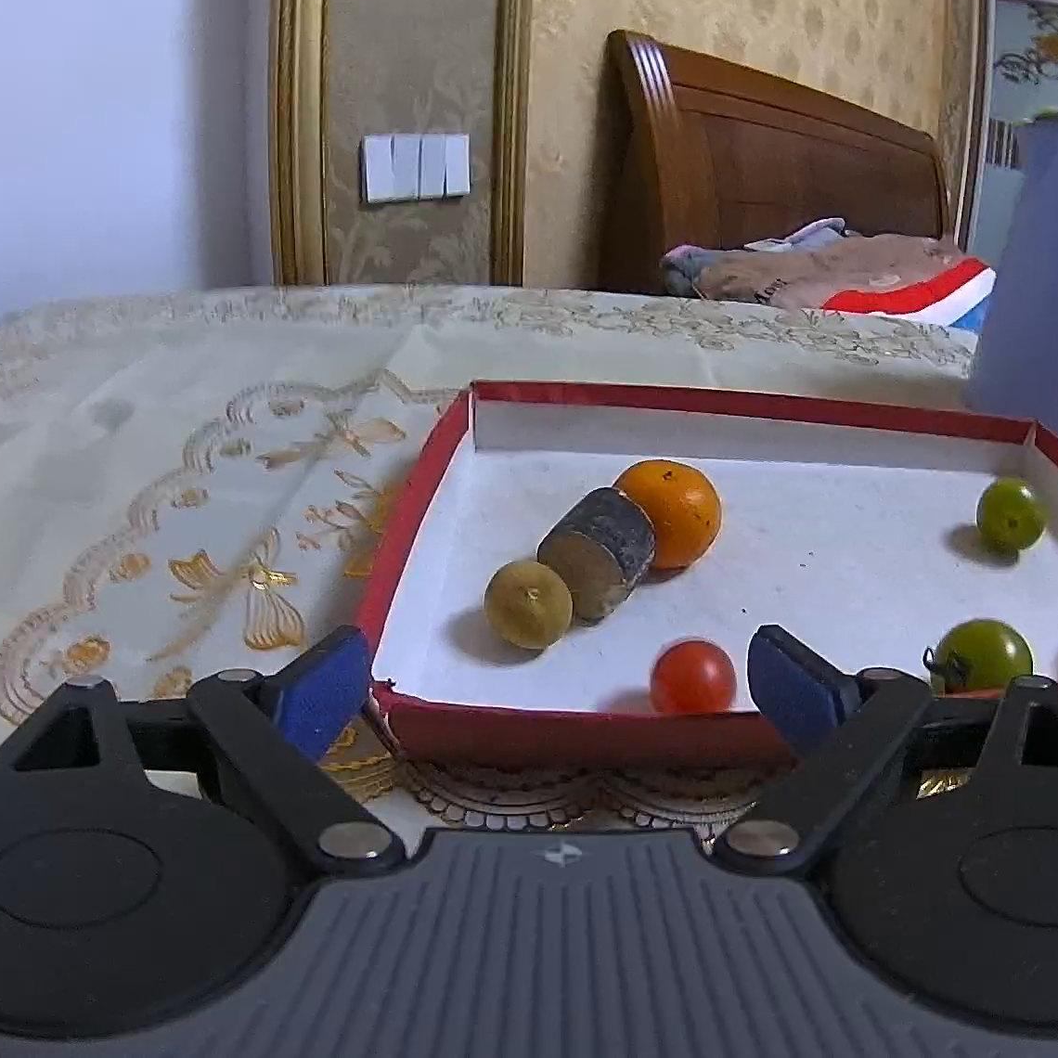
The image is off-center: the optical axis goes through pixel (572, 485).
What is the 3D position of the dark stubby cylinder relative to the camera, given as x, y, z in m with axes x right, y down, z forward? [0.013, 0.025, 0.217]
